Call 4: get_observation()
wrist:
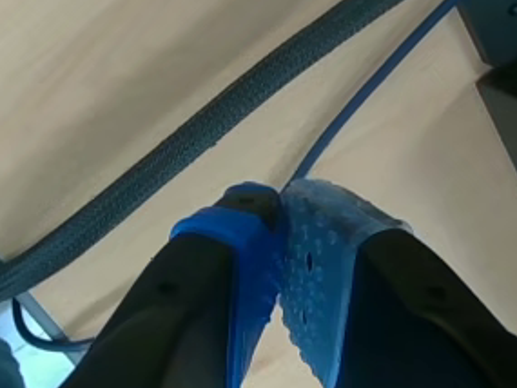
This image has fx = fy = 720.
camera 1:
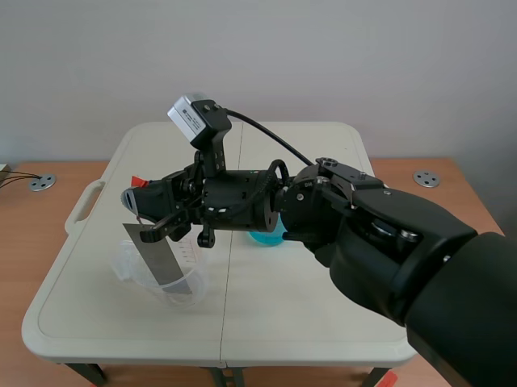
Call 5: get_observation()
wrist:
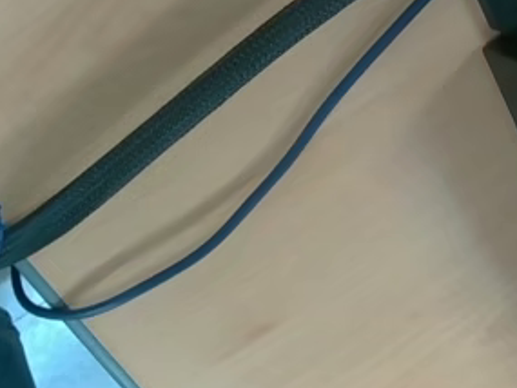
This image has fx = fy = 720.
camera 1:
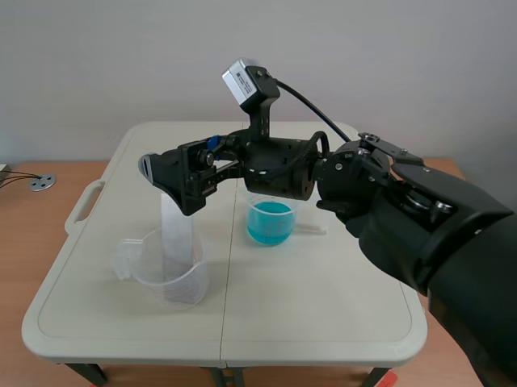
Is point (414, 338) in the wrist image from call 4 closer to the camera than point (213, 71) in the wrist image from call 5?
yes

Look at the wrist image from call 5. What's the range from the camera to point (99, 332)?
0.339 m

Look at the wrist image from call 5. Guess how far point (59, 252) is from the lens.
0.321 m

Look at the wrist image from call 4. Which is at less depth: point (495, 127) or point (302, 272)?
point (302, 272)

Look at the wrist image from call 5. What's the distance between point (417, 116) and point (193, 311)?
0.139 m

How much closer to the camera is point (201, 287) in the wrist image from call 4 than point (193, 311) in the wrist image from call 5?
0.251 m

